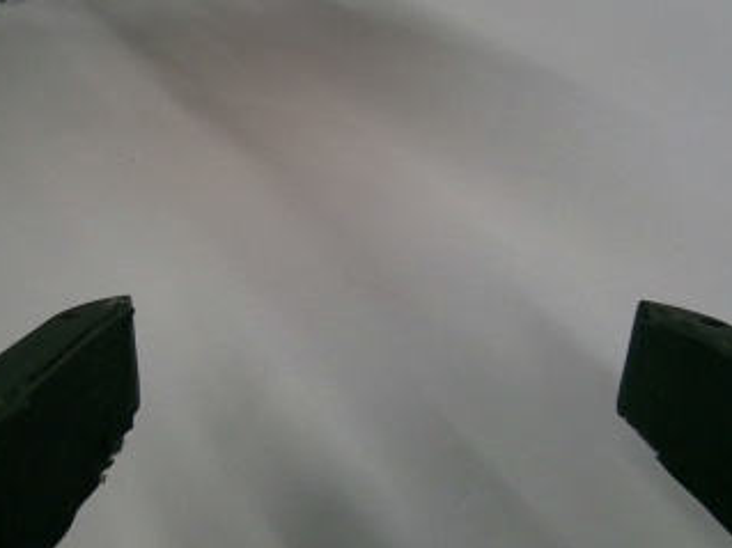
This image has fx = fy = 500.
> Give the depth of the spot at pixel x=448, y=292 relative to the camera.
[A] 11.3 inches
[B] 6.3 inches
B
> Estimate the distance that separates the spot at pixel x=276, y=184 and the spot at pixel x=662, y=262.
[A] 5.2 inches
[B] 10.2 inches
A
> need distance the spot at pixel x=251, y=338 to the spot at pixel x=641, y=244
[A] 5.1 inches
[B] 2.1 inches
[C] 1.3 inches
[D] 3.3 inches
A
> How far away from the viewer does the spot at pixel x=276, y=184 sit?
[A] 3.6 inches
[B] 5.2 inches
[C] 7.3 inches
C
